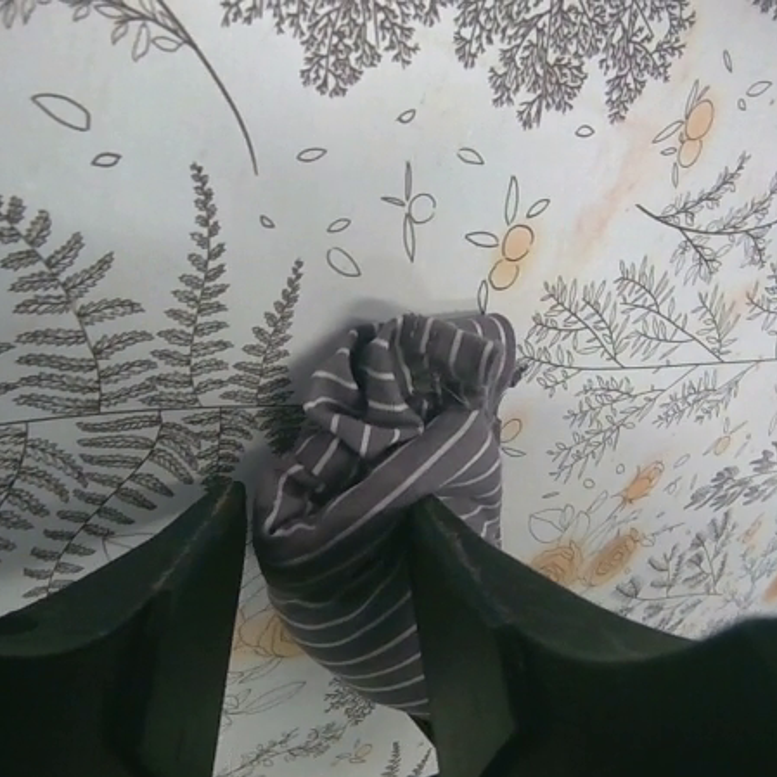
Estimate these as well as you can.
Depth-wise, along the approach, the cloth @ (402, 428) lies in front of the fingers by 0.9 centimetres.
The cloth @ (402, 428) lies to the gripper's right.
